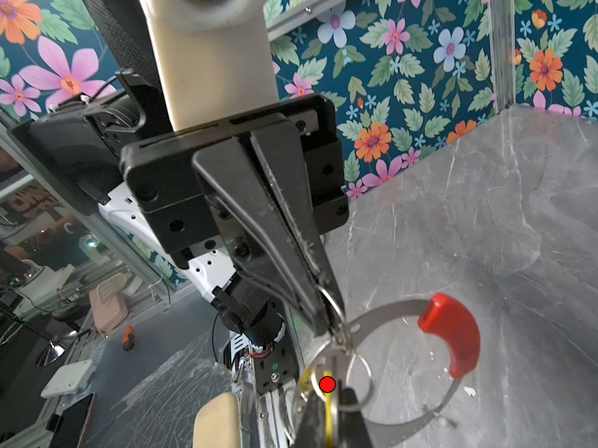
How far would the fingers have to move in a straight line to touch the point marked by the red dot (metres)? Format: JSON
{"result_m": 0.010}
